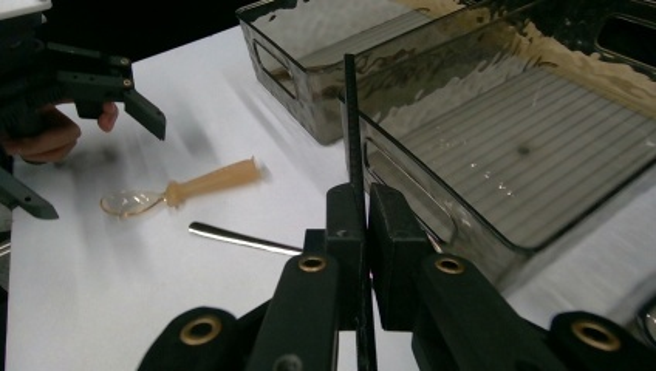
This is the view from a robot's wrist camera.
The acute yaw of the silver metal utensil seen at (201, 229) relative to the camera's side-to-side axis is 19°.
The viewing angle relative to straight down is 40°.
